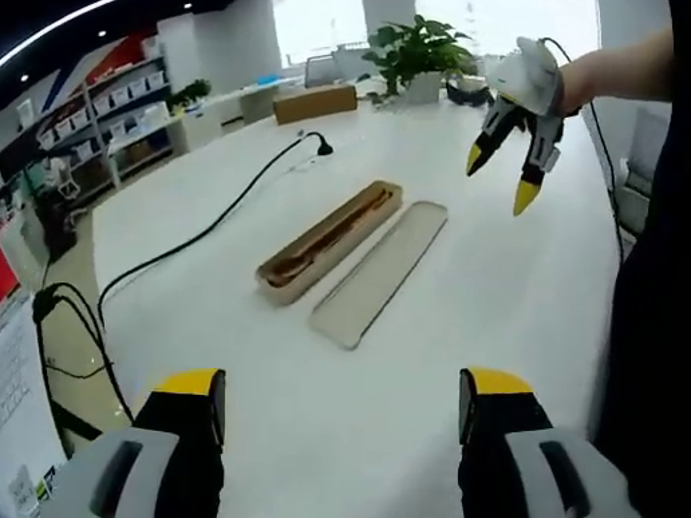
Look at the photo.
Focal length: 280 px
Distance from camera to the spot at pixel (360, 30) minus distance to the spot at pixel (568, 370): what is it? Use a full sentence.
Seen from the camera, the spot at pixel (360, 30) lies further off than the spot at pixel (568, 370) by about 2224 millimeters.

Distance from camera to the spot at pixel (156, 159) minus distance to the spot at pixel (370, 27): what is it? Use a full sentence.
Seen from the camera, the spot at pixel (156, 159) lies further off than the spot at pixel (370, 27) by about 1361 millimeters.

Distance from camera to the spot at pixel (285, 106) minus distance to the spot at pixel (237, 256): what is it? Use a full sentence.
Seen from the camera, the spot at pixel (285, 106) lies further off than the spot at pixel (237, 256) by about 494 millimeters.

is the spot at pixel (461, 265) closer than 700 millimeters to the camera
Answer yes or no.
yes

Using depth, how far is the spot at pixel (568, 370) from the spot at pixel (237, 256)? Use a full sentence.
distance from the spot at pixel (568, 370) to the spot at pixel (237, 256) is roughly 402 millimeters

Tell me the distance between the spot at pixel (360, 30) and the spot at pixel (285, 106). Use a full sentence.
Between the spot at pixel (360, 30) and the spot at pixel (285, 106), the distance is 2577 millimeters.

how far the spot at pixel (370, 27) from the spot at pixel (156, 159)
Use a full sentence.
Measured in 3D, the distance from the spot at pixel (370, 27) to the spot at pixel (156, 159) is 3706 millimeters.

